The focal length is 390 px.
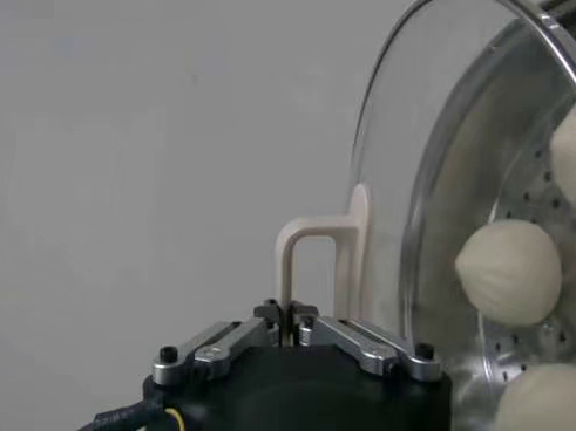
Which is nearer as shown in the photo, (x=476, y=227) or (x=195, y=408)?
(x=195, y=408)

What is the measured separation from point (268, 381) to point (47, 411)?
1.982 feet

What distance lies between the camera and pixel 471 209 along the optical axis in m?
0.333

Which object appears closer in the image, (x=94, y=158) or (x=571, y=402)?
(x=571, y=402)

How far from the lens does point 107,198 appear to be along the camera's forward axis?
51.3cm

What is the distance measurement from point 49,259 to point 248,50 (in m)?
0.398

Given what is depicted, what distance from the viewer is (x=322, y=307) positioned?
1.796ft

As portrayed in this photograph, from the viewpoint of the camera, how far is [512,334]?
0.299 meters

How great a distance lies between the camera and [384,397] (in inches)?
5.46

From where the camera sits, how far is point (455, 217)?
34.0 cm

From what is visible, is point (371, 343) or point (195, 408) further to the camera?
point (371, 343)

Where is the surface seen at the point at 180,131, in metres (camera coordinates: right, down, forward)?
(-0.143, -0.110, 0.500)

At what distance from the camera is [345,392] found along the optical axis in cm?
14.0

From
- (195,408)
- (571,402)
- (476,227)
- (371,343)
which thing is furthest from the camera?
(476,227)

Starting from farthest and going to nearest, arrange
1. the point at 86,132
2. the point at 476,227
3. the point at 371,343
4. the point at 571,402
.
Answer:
the point at 86,132 → the point at 476,227 → the point at 571,402 → the point at 371,343

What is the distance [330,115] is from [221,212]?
0.193 metres

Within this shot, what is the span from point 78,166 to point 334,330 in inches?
18.13

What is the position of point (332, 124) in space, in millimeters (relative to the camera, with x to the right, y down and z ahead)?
(57, -118, 507)

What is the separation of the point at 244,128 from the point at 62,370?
1.481 feet

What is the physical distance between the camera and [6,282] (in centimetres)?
53.1

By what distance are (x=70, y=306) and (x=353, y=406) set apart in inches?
20.99

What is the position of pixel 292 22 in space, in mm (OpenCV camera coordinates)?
(5, -241, 484)

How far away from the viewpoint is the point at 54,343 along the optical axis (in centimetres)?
54.7
